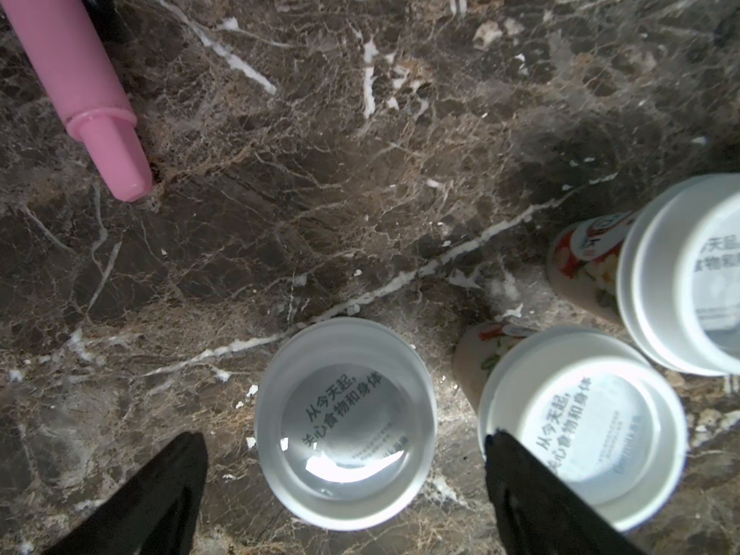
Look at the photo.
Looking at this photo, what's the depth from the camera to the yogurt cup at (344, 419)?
~11.6 cm
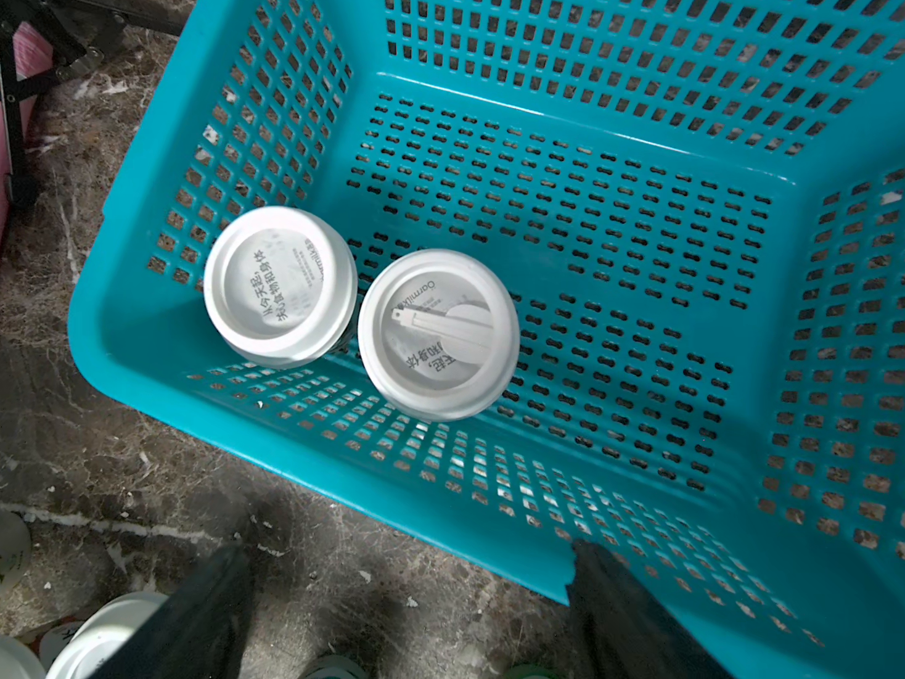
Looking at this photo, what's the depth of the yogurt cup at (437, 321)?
~18.5 cm
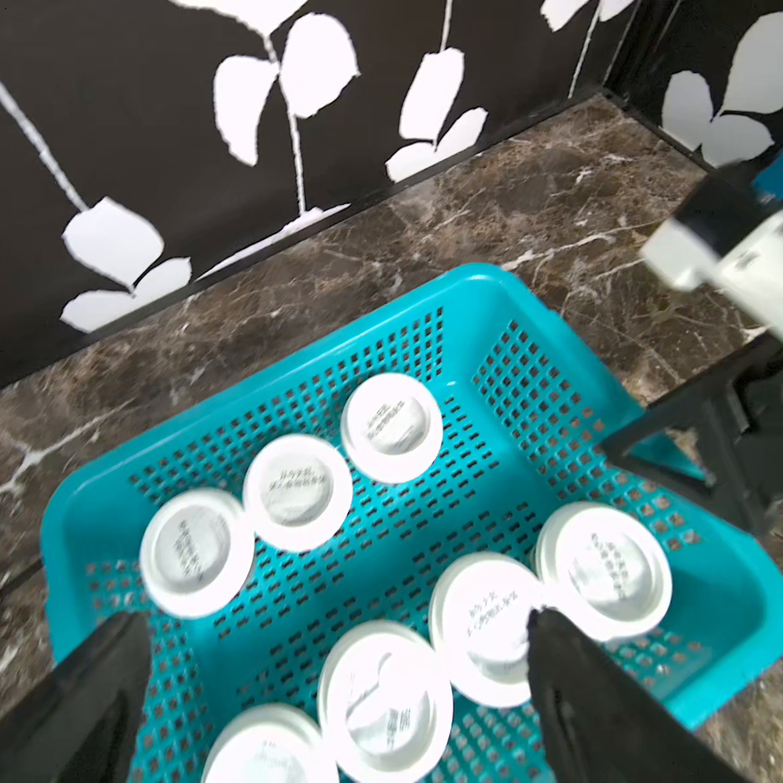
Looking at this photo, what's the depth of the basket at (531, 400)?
~32.6 cm
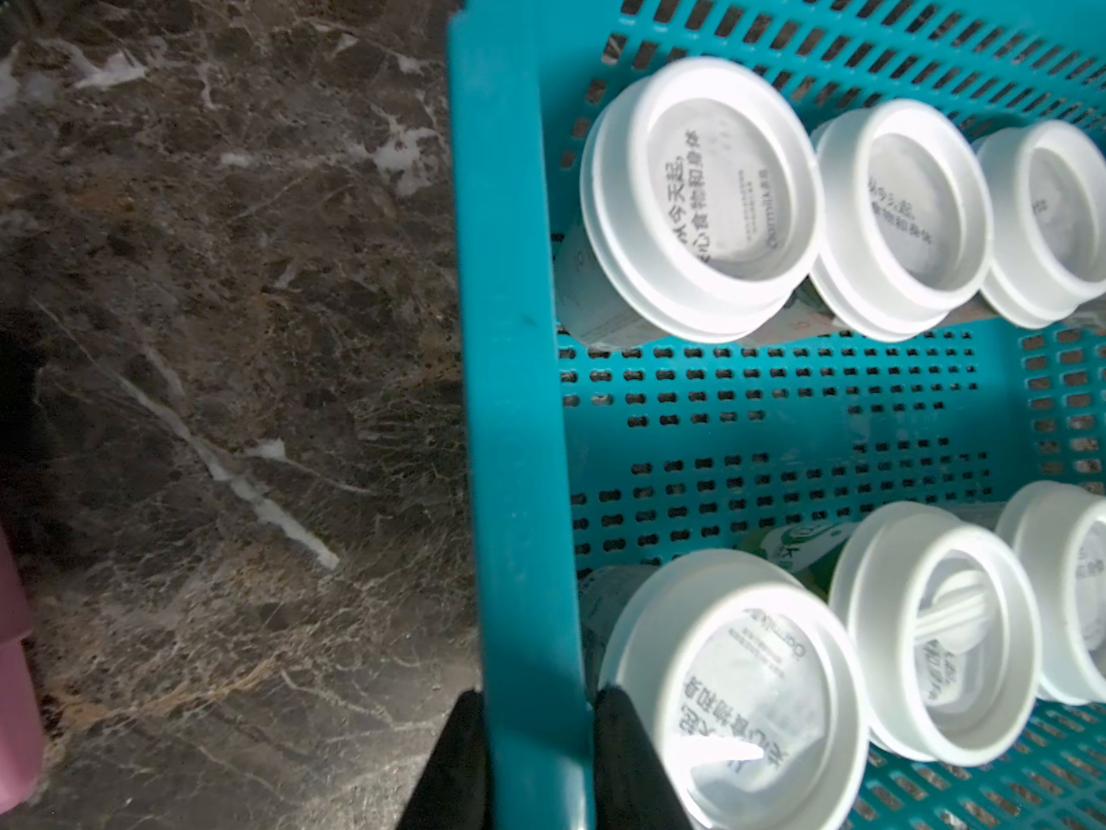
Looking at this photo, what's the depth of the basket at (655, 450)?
~20.7 cm
